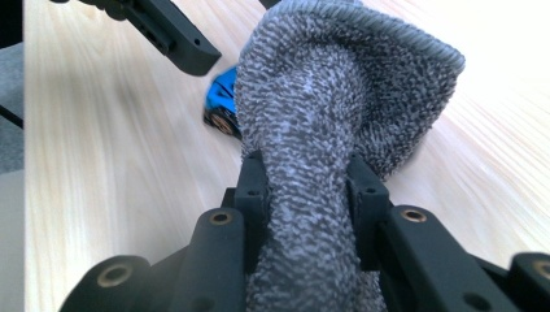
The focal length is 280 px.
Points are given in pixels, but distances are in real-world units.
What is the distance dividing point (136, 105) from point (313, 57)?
0.640 ft

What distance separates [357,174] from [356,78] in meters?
0.031

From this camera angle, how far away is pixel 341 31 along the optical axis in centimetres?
8.3

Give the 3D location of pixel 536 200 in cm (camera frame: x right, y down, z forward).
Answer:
(15.7, 2.7, 16.8)

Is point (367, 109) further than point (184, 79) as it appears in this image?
No

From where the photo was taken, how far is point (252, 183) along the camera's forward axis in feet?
0.252

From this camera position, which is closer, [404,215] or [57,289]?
[404,215]

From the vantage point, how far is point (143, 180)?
19.5 centimetres

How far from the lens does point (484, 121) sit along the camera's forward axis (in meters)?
0.202

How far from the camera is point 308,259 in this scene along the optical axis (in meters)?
0.065

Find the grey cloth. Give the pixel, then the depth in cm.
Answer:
(324, 98), 8.4 cm

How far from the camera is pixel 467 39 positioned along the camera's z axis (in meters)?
0.250

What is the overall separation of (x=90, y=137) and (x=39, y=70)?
0.115 meters

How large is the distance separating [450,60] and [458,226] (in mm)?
121

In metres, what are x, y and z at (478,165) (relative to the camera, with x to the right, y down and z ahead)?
(0.133, 0.007, 0.183)

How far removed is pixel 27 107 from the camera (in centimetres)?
24.2

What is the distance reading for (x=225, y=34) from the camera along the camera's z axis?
277 mm

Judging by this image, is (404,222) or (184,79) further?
(184,79)
